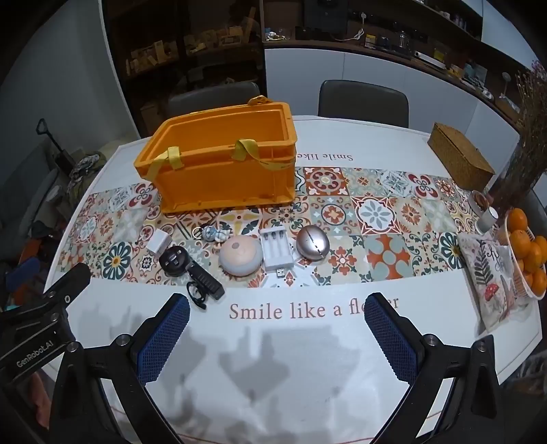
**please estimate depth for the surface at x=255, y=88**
0.639 meters

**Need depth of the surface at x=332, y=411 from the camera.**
0.216 meters

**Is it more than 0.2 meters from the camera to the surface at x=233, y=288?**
yes

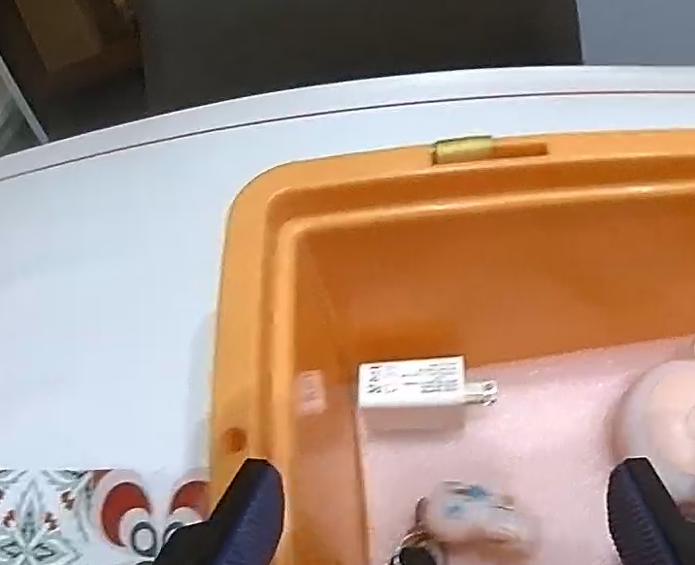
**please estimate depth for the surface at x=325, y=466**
0.204 meters

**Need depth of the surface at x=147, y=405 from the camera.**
0.330 meters

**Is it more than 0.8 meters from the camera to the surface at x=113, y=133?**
no

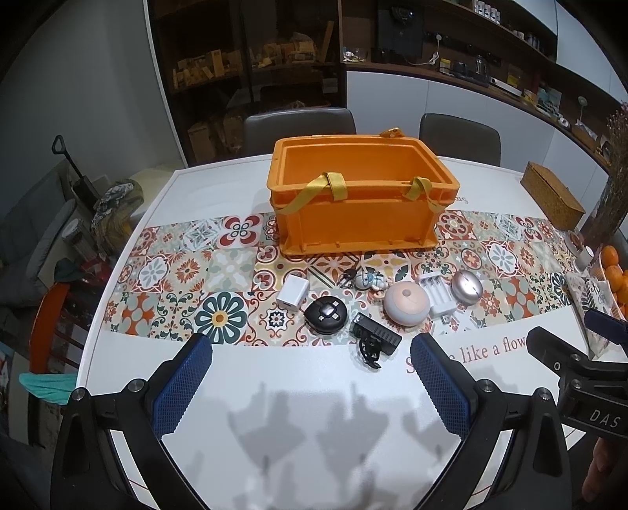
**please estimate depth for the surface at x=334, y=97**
1.158 meters

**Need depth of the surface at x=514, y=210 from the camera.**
0.499 meters

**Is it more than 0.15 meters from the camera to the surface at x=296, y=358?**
yes

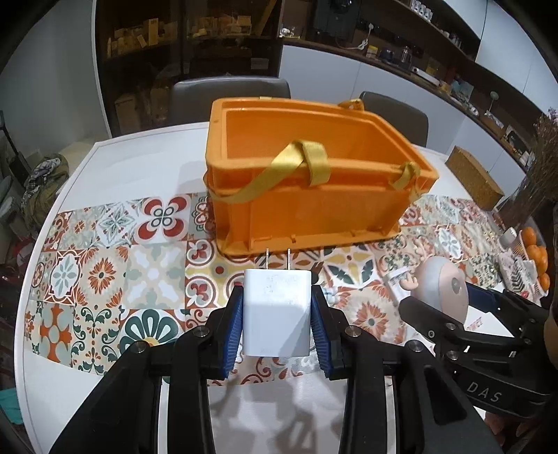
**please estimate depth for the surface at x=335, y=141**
0.357 meters

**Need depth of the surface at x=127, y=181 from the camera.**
0.349 meters

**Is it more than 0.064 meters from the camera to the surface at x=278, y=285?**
yes

